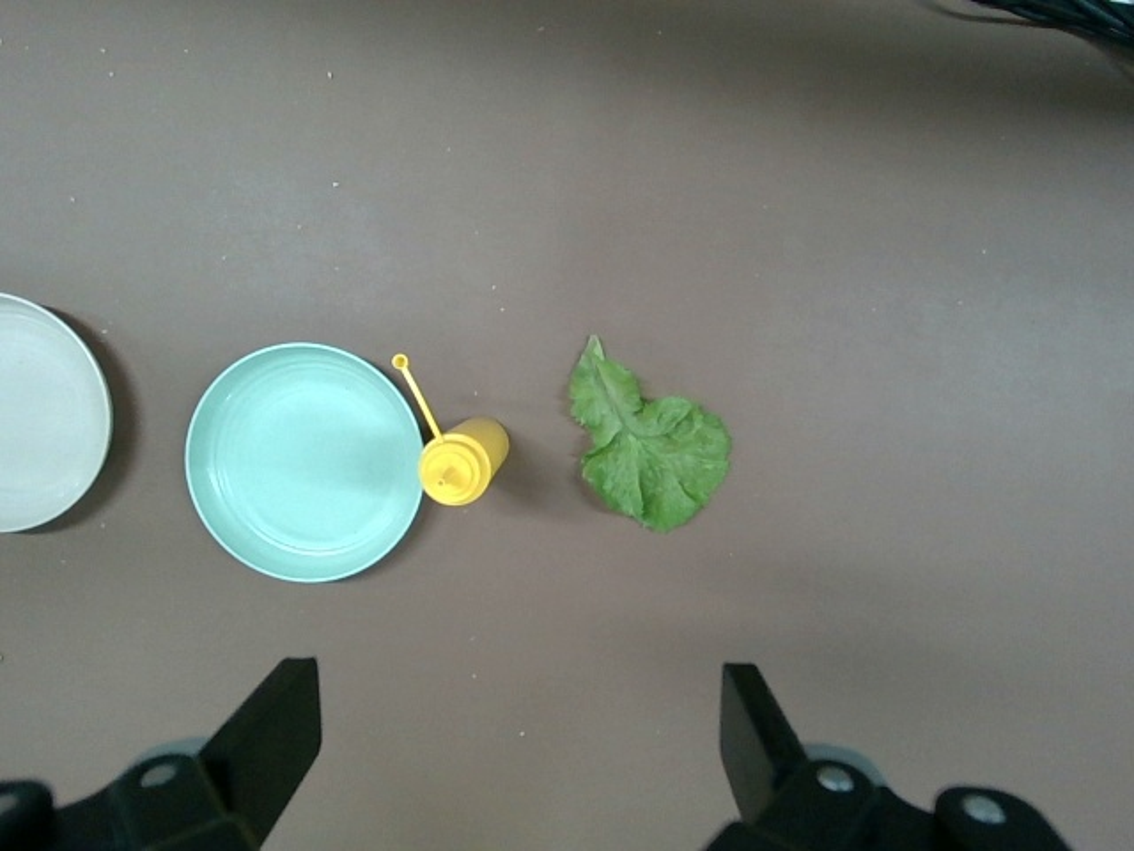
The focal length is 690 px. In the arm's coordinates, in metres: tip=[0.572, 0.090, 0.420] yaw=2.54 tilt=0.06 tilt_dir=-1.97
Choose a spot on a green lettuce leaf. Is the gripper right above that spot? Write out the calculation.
Green lettuce leaf: pixel (656, 465)
Where the gripper would land: (560, 470)
Offset right in the picture: about 0.080 m
Offset up in the picture: about 0.005 m
Picture right, in the arm's axes = (cos(yaw), sin(yaw)) = (cos(2.54), sin(2.54)) = (-0.824, 0.566)
Picture up, in the arm's axes = (-sin(yaw), cos(yaw)) = (-0.566, -0.824)
Move = offset right * picture right + offset up * picture up = 0.080 * (-0.824, 0.566) + 0.005 * (-0.566, -0.824) = (-0.069, 0.041) m
New position = tip + move = (0.572, 0.090) + (-0.069, 0.041) = (0.503, 0.131) m
Length of the move = sqrt((-0.069)^2 + 0.041^2) = 0.080 m
Lined up (within 0.02 m)? 0.080 >= 0.02, so no
